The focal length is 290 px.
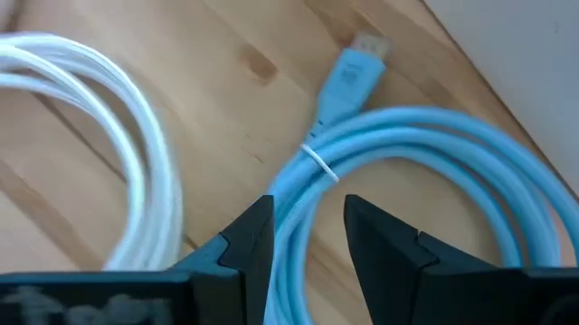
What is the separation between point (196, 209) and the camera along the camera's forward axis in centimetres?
14.0

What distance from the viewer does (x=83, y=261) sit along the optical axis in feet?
0.46

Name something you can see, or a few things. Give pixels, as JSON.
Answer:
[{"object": "light blue coiled USB cable", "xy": [425, 153]}]

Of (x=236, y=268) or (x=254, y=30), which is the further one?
(x=254, y=30)

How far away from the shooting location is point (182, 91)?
0.14m

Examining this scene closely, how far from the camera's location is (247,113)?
0.14 meters

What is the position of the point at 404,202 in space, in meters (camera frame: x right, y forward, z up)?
(0.053, 0.134, -0.018)

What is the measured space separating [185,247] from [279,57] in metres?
0.10

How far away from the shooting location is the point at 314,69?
138 millimetres

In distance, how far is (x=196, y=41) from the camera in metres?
0.14

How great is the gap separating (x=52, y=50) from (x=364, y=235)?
0.15 metres

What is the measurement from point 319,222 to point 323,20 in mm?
95

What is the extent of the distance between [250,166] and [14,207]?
0.390ft

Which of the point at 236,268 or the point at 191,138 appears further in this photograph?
the point at 191,138

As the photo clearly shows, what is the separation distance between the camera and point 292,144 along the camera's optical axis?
13.8cm

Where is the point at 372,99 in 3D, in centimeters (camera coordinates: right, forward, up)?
(3.9, 13.6, 2.9)

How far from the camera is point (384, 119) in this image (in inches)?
5.02

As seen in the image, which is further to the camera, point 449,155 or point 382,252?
point 449,155
